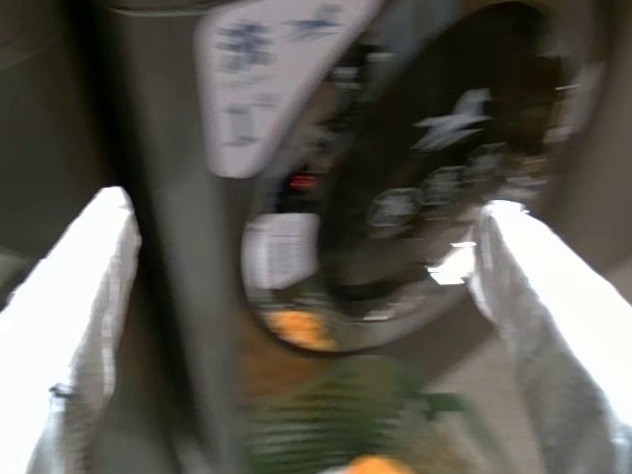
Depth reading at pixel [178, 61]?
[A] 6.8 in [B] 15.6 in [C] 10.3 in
B
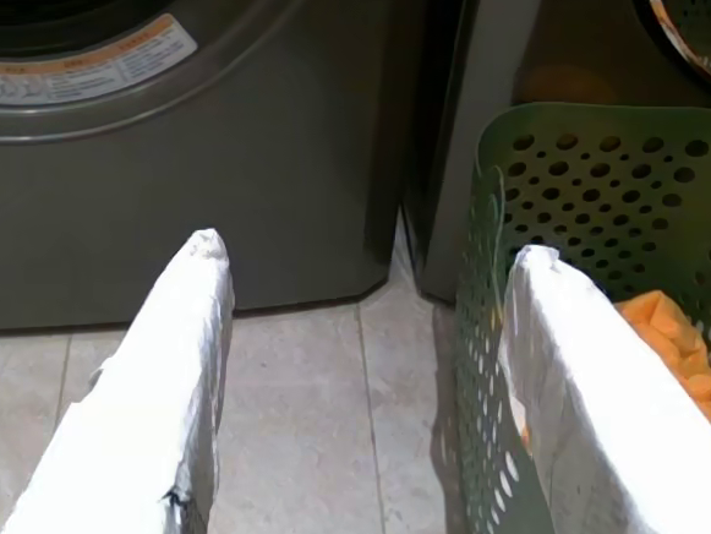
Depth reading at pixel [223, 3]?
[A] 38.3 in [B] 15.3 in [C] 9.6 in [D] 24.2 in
D
